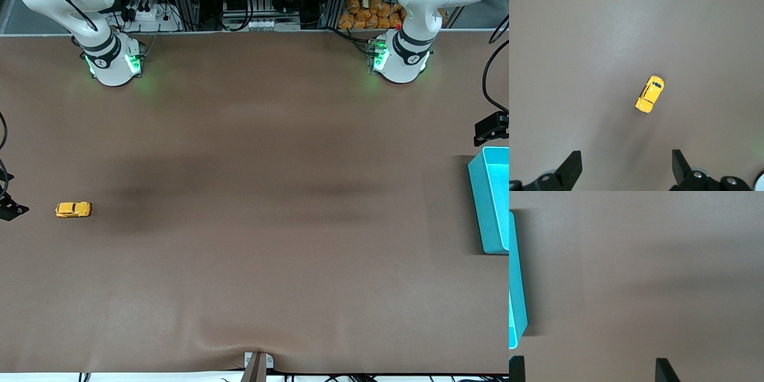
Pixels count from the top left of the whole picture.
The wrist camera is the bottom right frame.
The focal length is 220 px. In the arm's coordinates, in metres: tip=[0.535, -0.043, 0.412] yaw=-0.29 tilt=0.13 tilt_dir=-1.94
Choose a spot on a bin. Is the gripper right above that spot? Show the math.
Bin: at (513, 284)
Spot straight below the gripper: (601, 276)
Offset right in the picture ≈ -0.203 m
Offset up in the picture ≈ -0.005 m
Picture right, in the arm's axes = (cos(yaw), sin(yaw)) = (cos(-0.29), sin(-0.29)) = (0.958, -0.286)
Picture up, in the arm's axes = (-sin(yaw), cos(yaw)) = (0.286, 0.958)
Move = offset right × picture right + offset up × picture up = -0.203 × (0.958, -0.286) + (-0.005) × (0.286, 0.958) = (-0.196, 0.053) m
Target = tip + move = (0.535, -0.043) + (-0.196, 0.053) = (0.339, 0.010) m
Length of the move = √((-0.196)² + 0.053²) = 0.203 m
Lined up (within 0.02 m)? 0.203 ≥ 0.02, so no
